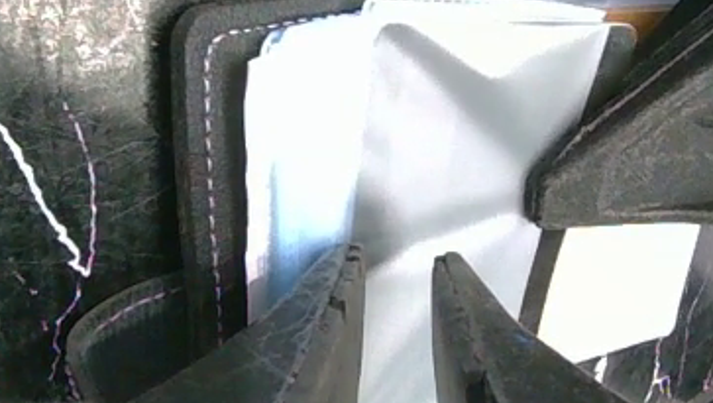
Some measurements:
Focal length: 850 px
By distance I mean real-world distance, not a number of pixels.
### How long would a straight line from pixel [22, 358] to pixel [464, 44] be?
3 inches

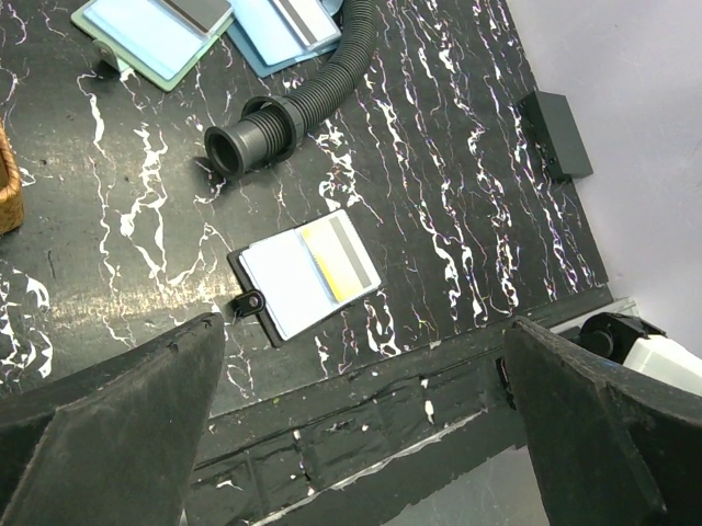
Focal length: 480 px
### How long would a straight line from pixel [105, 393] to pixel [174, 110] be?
18 inches

